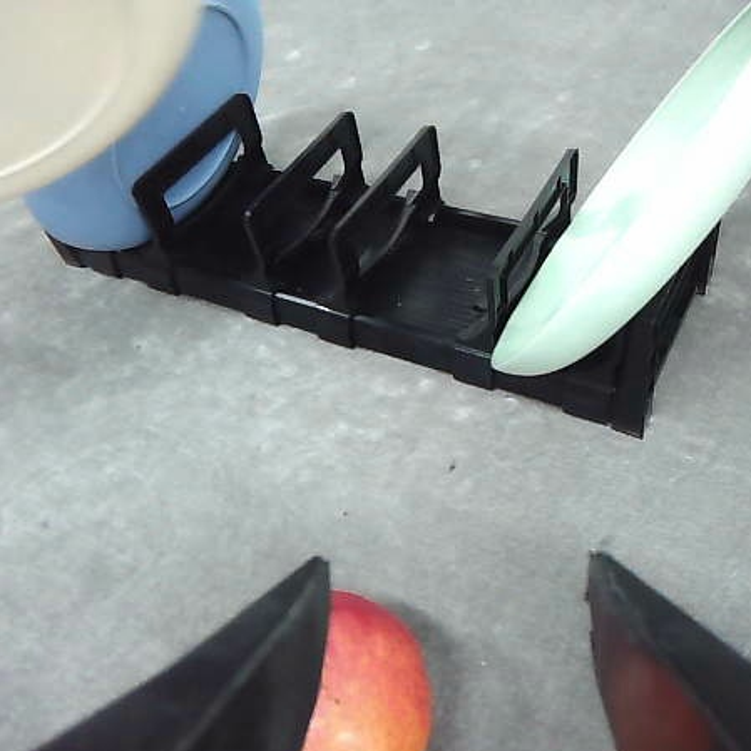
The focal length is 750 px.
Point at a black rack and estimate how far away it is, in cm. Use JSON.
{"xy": [410, 276], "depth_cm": 44.5}
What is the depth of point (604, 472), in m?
0.354
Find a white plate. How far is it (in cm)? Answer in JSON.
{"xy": [27, 87], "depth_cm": 31.1}
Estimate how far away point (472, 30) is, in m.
0.639
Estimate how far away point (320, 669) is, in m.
0.115
